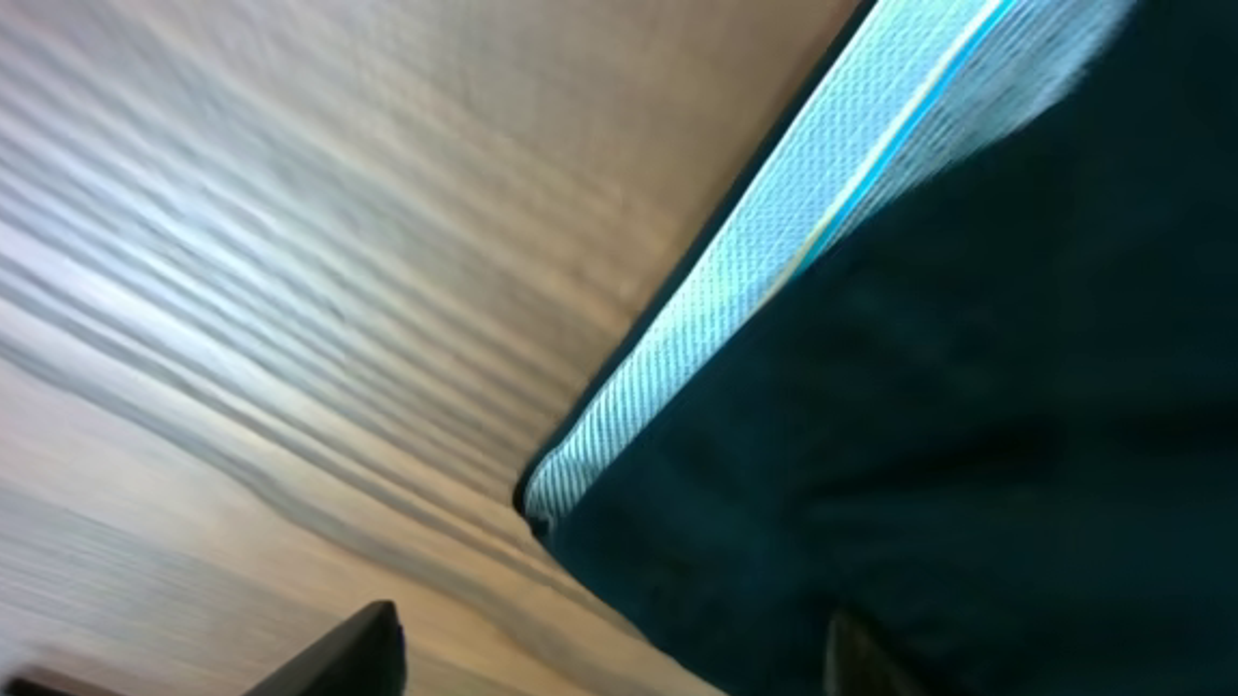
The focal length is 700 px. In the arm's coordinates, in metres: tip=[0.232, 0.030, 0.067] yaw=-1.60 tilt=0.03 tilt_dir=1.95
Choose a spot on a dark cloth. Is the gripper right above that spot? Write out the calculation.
Dark cloth: pixel (980, 451)
Going straight down, the gripper lands at: (628, 380)
Error right in the picture: about 0.088 m
Error up in the picture: about -0.018 m
Picture right, in the arm's axes = (cos(yaw), sin(yaw)) = (cos(-1.60), sin(-1.60)) = (-0.029, -1.000)
Picture up, in the arm's axes = (-sin(yaw), cos(yaw)) = (1.000, -0.029)
Move = error right * picture right + error up * picture up = 0.088 * (-0.029, -1.000) + (-0.018) * (1.000, -0.029) = (-0.021, -0.087) m
Goal = tip + move = (0.232, 0.030) + (-0.021, -0.087) = (0.211, -0.057) m
Length of the move = sqrt((-0.021)^2 + (-0.087)^2) = 0.089 m
Lined up (within 0.02 m)? 0.089 >= 0.02, so no
